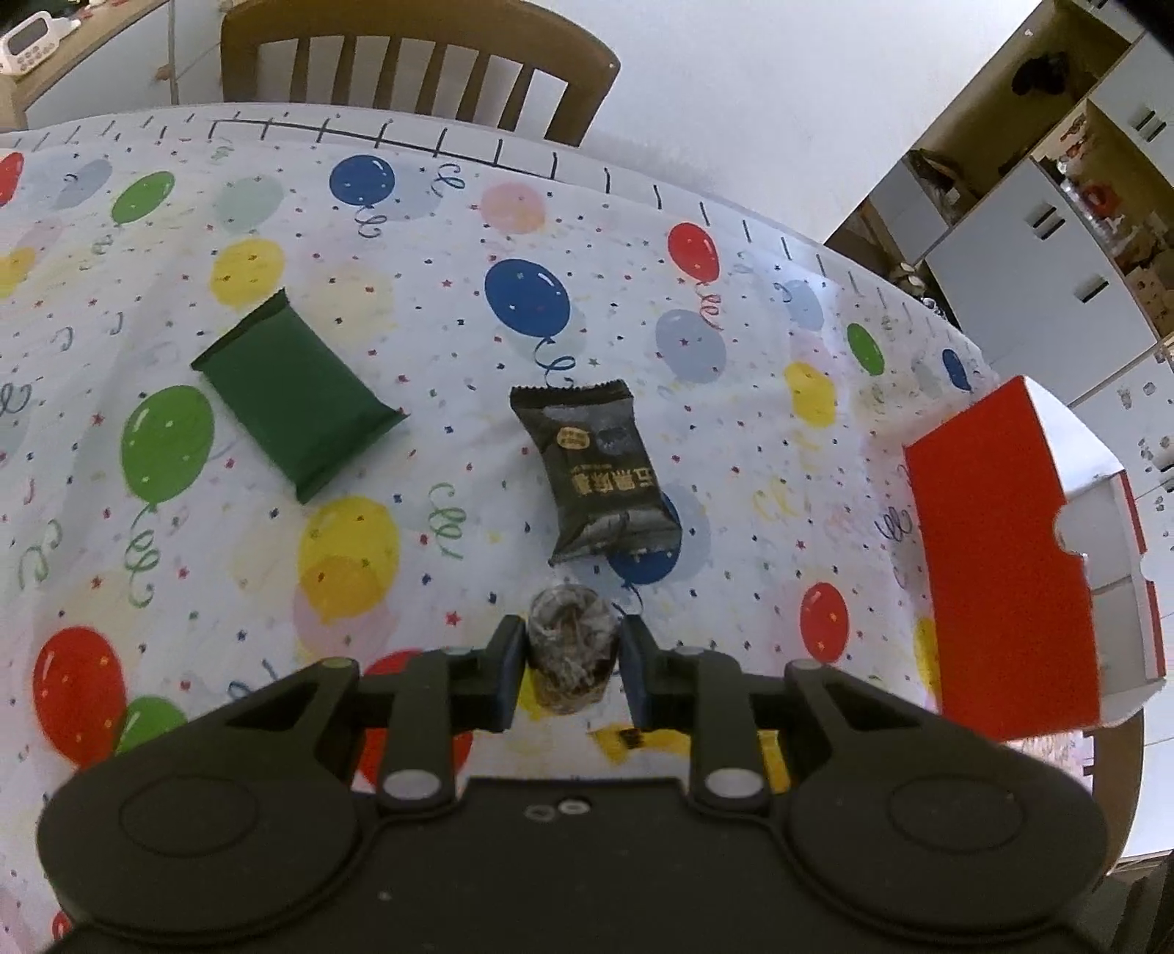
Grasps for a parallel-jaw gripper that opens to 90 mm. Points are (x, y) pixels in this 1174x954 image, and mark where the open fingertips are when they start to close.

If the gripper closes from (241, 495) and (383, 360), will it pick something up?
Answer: Yes

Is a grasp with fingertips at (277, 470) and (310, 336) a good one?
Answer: No

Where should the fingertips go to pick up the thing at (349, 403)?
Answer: [[219, 444], [354, 344]]

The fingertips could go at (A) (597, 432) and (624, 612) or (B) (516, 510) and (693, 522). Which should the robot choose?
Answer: B

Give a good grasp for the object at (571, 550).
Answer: [[492, 500], [673, 474]]

